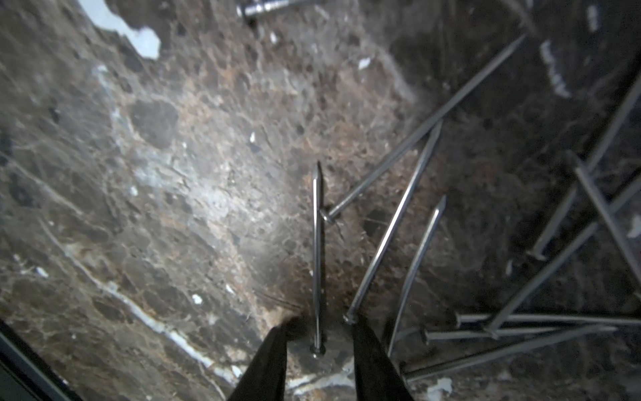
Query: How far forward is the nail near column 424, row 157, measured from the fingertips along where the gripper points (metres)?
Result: 0.010
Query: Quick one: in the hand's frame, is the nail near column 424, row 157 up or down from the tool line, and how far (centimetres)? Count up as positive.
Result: +6.8
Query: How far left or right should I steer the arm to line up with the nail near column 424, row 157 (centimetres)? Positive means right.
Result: +3.4
